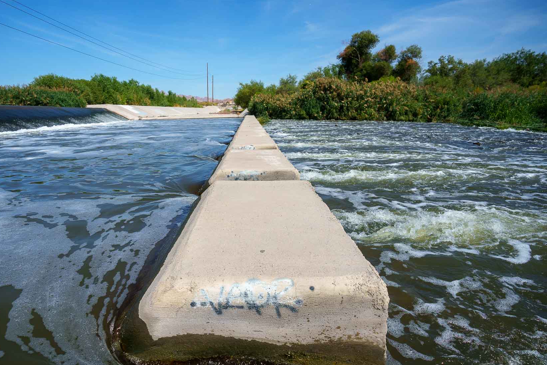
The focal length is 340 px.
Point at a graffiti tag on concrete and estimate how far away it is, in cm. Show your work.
Location: (251, 297)
Edges: (190, 302), (300, 299)
Apparent size = √((300 - 190)² + (302 - 299)²) = 110 px
Actual size ≈ 43.0 cm
Distance from the camera = focal length × actual size / apparent size = 340 × 43.0 / 110 = 132.9 cm
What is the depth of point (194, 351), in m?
1.416
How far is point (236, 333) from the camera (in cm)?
137.5
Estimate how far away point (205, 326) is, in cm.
136.3
